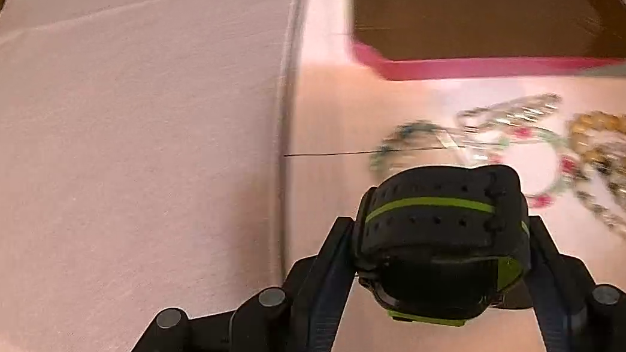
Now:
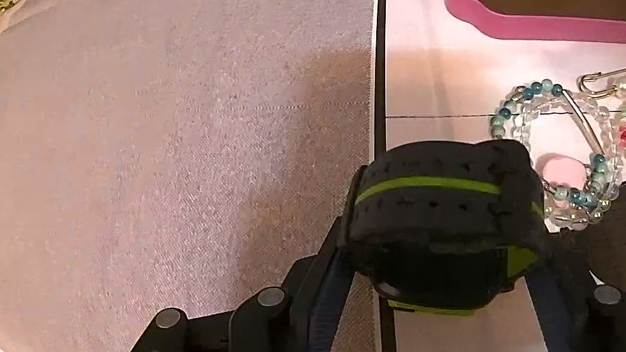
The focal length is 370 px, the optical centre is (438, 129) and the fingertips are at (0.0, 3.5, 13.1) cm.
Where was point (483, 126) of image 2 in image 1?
[366, 162]
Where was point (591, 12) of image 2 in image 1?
[485, 49]
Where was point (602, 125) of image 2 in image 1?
[476, 157]
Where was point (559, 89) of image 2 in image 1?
[435, 126]
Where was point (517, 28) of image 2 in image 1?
[409, 69]
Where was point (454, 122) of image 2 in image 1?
[344, 158]
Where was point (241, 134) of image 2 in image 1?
[174, 167]
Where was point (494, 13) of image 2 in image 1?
[389, 57]
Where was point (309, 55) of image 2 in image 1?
[228, 98]
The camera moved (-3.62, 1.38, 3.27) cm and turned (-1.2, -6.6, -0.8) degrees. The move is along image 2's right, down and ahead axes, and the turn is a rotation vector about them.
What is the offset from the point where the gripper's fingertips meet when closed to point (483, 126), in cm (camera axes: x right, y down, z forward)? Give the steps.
Match in image 1: (366, 162)
Lens distortion: small
With the camera's turn undone = (366, 162) rotated by (1.2, 6.6, 0.8) degrees = (409, 153)
Shift in x = 409 − 483 = -74 px
Pixels from centre = 409 − 438 = -29 px
Depth = (focal length × move right − pixels from centre × move ahead) ÷ shift = (370 × (-3.62) − (-29) × 3.27) ÷ (-74) = (-1339.4 − (-94.83)) ÷ (-74) = -1244.57 ÷ (-74) = 16.8 cm
Right of the camera = (x − centre x) × depth ÷ focal length = (483 − 438) × 16.8 ÷ 370 = 2.0 cm
Down from the camera = (y − centre y) × depth ÷ focal length = (126 − 129) × 16.8 ÷ 370 = -0.1 cm
Offset = (right, down, depth) − fingertips = (2.0, -0.1, 16.8) − (0.0, 3.5, 13.1) = (2.0, -3.6, 3.7) cm
Between the fingers? no
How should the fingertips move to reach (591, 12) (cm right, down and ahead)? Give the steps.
Match in image 1: (485, 49)
Lens distortion: too large to triangulate
Depth ≈ 22.3 cm
Right of the camera ≈ 10.2 cm
Down from the camera ≈ -7.8 cm
Offset = (right, down, depth) − fingertips = (10.2, -7.8, 22.3) − (0.0, 3.5, 13.1) = (10.2, -11.3, 9.2) cm
Between the fingers? no
